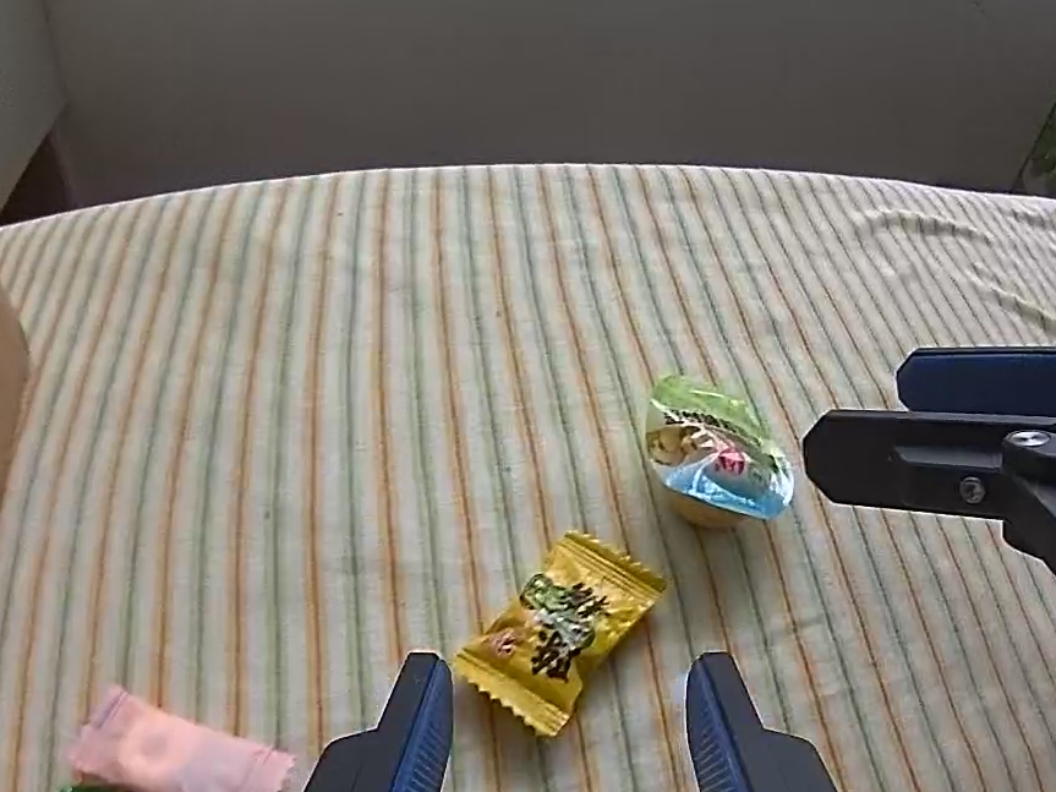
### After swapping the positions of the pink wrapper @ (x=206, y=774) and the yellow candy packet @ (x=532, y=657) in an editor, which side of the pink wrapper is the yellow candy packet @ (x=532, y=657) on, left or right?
Left

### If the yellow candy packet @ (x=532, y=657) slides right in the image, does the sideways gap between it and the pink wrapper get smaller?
No

